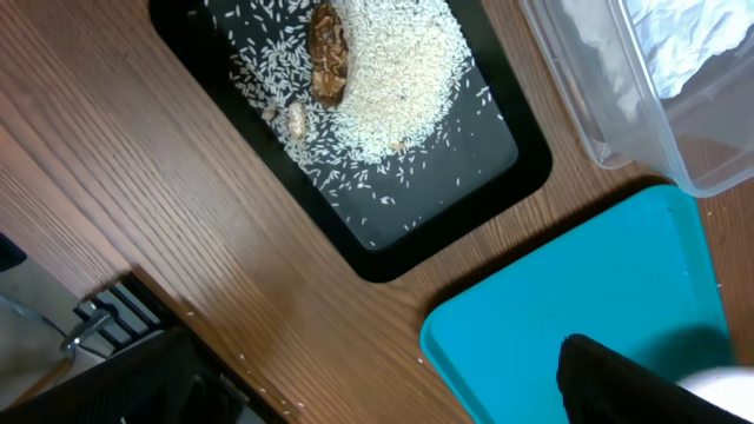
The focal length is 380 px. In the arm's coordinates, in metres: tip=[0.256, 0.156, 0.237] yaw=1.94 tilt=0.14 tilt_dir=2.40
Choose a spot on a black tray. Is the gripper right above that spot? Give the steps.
Black tray: at (507, 152)
Going straight down, the gripper lands at: (340, 143)
Error right in the picture ≈ 0.145 m
Error up in the picture ≈ -0.010 m
Picture right, in the arm's axes = (cos(yaw), sin(yaw)) = (cos(1.94), sin(1.94)) = (-0.361, 0.933)
Picture up, in the arm's axes = (-sin(yaw), cos(yaw)) = (-0.933, -0.361)
Move = error right · picture right + error up · picture up = 0.145 · (-0.361, 0.933) + (-0.010) · (-0.933, -0.361) = (-0.043, 0.139) m
Target = tip + move = (0.256, 0.156) + (-0.043, 0.139) = (0.213, 0.295) m
Length of the move = √((-0.043)² + 0.139²) = 0.145 m
Lined up (within 0.02 m)? 0.145 ≥ 0.02, so no
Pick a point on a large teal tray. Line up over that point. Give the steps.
Large teal tray: at (616, 284)
Going straight down, the gripper lands at: (340, 143)
Error right in the picture ≈ 0.292 m
Error up in the picture ≈ -0.157 m
Picture right, in the arm's axes = (cos(yaw), sin(yaw)) = (cos(1.94), sin(1.94)) = (-0.361, 0.933)
Picture up, in the arm's axes = (-sin(yaw), cos(yaw)) = (-0.933, -0.361)
Move = error right · picture right + error up · picture up = 0.292 · (-0.361, 0.933) + (-0.157) · (-0.933, -0.361) = (0.041, 0.329) m
Target = tip + move = (0.256, 0.156) + (0.041, 0.329) = (0.297, 0.485) m
Length of the move = √(0.041² + 0.329²) = 0.332 m
Already lined up (within 0.02 m)? 0.332 ≥ 0.02, so no
